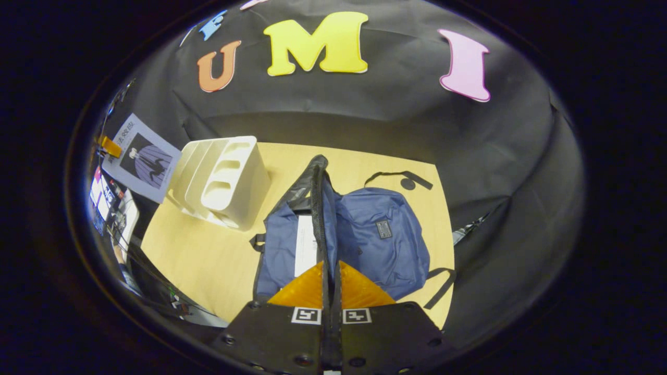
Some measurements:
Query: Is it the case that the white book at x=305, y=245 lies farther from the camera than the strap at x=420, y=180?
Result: no
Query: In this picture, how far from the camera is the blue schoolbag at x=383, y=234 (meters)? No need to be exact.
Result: Its depth is about 0.36 m.
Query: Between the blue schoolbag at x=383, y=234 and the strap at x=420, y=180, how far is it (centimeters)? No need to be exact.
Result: 30 cm
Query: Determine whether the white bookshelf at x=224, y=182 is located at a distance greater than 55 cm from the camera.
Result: no
